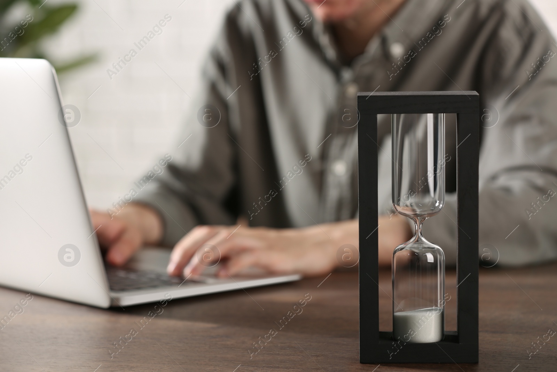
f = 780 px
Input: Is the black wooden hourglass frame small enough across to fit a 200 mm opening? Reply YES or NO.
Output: YES.
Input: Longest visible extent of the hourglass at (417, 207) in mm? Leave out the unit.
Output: 155
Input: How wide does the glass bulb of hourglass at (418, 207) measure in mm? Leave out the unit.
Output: 26
